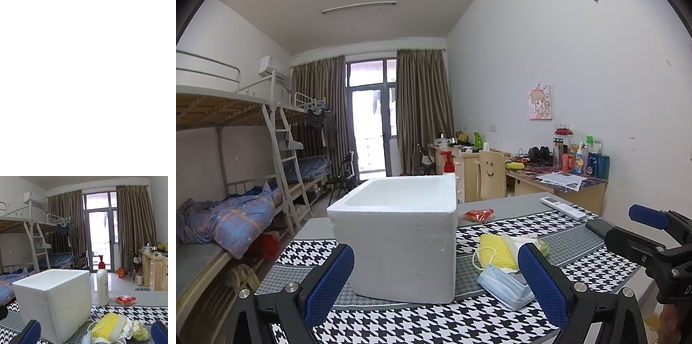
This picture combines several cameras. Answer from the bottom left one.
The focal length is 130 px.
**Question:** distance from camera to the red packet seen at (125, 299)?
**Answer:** The camera is 47.8 cm from the red packet seen at (125, 299).

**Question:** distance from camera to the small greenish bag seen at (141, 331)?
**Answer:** The camera is 26.3 cm from the small greenish bag seen at (141, 331).

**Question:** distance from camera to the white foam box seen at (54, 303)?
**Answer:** The camera is 27.7 cm from the white foam box seen at (54, 303).

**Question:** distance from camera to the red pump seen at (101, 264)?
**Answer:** The camera is 49.3 cm from the red pump seen at (101, 264).

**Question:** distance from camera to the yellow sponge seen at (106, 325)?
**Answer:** The camera is 31.9 cm from the yellow sponge seen at (106, 325).

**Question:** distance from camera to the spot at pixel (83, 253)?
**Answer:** The camera is 317.0 cm from the spot at pixel (83, 253).

